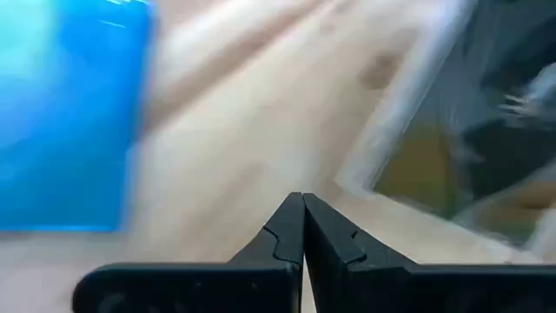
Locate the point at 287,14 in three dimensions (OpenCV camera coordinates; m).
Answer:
(0.006, -0.104, 0.202)

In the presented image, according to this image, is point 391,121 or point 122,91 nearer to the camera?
point 122,91

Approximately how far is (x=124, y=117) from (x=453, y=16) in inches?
10.25

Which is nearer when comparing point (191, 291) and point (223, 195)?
point (191, 291)

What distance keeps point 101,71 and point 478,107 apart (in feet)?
0.838

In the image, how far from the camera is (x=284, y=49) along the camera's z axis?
7.61 inches

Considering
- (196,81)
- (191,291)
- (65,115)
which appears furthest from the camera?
(196,81)

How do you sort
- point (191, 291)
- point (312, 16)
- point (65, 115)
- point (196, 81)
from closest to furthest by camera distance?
point (191, 291)
point (65, 115)
point (196, 81)
point (312, 16)

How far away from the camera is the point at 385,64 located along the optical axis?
0.208 meters

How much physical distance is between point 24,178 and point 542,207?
12.61 inches

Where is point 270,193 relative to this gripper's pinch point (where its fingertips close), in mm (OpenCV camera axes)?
(-16, 1, 55)

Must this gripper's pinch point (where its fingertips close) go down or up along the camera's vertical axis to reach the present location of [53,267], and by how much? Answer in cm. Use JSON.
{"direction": "down", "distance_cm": 3.3}

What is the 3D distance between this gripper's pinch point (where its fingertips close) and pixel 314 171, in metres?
0.067

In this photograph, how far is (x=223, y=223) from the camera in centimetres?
15.5

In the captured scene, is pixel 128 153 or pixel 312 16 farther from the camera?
pixel 312 16

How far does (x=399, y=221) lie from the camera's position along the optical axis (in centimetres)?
17.7

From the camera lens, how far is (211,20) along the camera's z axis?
187 mm

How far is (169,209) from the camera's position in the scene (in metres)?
0.151

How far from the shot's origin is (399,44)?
0.216m

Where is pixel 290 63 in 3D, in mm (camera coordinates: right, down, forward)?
(7, -65, 191)

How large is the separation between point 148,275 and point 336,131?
0.163 meters

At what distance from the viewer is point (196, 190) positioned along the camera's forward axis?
157 mm

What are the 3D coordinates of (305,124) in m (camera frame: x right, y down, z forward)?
(0.016, -0.022, 0.181)

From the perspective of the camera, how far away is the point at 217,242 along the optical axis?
0.498ft

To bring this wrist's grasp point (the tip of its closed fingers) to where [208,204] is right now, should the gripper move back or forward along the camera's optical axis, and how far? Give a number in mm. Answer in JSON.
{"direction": "forward", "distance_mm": 46}

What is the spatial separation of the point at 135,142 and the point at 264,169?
0.074 metres

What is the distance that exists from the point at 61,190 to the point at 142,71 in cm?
7.8
